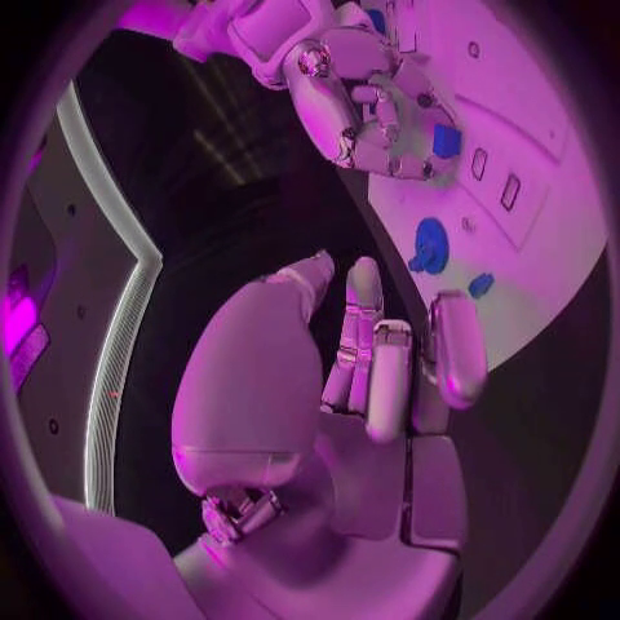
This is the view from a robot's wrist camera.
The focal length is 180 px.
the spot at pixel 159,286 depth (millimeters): 1130
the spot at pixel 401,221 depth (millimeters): 260
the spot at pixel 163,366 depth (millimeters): 765
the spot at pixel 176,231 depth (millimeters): 1237
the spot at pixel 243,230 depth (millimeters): 1050
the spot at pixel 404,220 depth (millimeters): 246
